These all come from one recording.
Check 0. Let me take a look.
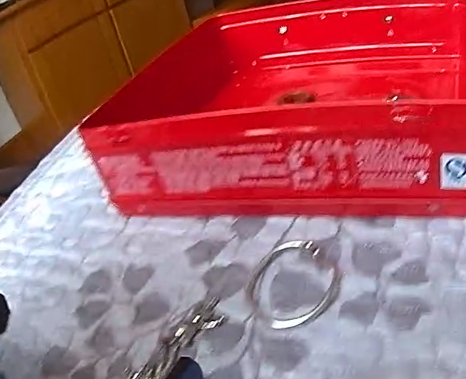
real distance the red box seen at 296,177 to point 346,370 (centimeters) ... 10.4
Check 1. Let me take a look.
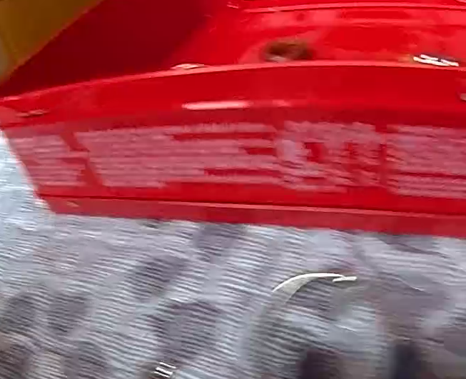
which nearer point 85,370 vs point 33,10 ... point 85,370
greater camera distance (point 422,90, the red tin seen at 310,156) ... red tin seen at 310,156
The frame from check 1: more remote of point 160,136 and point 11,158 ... point 11,158
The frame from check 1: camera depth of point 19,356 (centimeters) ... 15.9
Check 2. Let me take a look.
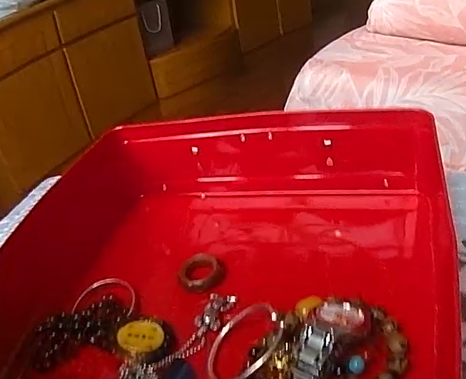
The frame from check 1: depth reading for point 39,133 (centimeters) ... 17.3
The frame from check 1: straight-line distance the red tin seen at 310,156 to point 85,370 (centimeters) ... 11.0
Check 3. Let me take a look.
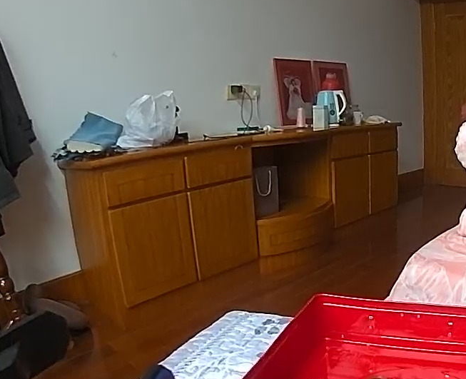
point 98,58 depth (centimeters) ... 206.6
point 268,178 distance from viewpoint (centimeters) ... 226.5
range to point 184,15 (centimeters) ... 235.6
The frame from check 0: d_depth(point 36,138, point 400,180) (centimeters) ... 161.1
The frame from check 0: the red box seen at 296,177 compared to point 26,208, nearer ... red box seen at 296,177
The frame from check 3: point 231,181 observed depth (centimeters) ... 206.8
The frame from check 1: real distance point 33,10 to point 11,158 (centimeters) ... 137.8
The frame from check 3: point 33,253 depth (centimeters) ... 191.7
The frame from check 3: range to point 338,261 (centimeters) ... 215.8
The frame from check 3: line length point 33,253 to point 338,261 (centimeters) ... 151.8
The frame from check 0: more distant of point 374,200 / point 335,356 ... point 374,200
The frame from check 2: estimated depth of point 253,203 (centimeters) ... 33.2
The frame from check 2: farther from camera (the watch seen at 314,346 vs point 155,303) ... point 155,303
